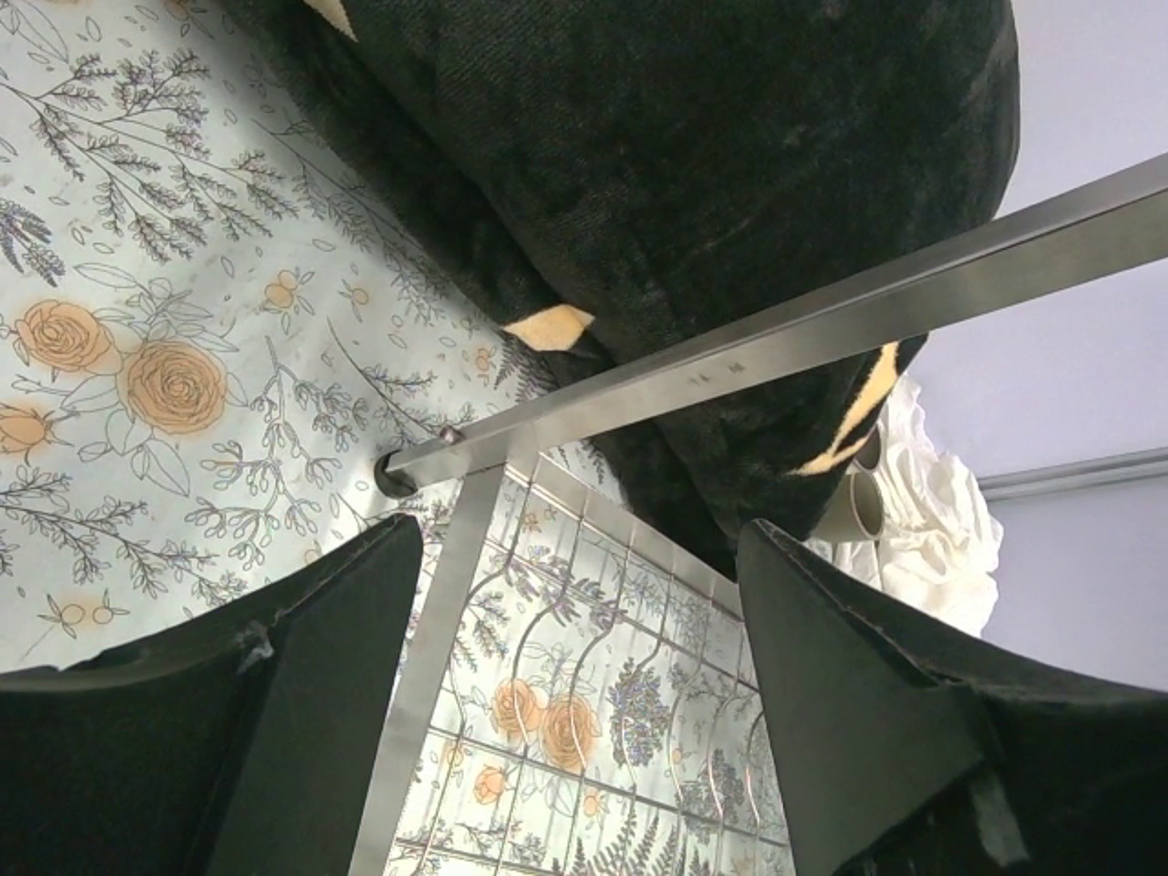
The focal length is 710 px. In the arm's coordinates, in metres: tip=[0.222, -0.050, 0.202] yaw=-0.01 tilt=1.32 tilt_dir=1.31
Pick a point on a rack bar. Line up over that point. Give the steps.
Rack bar: at (1101, 229)
Going straight down, the gripper lands at: (232, 613)
Error right in the picture ≈ 0.053 m
Error up in the picture ≈ 0.056 m
Picture right, in the arm's axes = (cos(yaw), sin(yaw)) = (cos(-0.01), sin(-0.01)) = (1.000, -0.010)
Picture up, in the arm's axes = (-sin(yaw), cos(yaw)) = (0.010, 1.000)
Move = error right × picture right + error up × picture up = 0.053 × (1.000, -0.010) + 0.056 × (0.010, 1.000) = (0.054, 0.055) m
New position = tip + move = (0.222, -0.050) + (0.054, 0.055) = (0.276, 0.005) m
Length of the move = √(0.054² + 0.055²) = 0.077 m
Lined up already (within 0.02 m)? 0.077 ≥ 0.02, so no
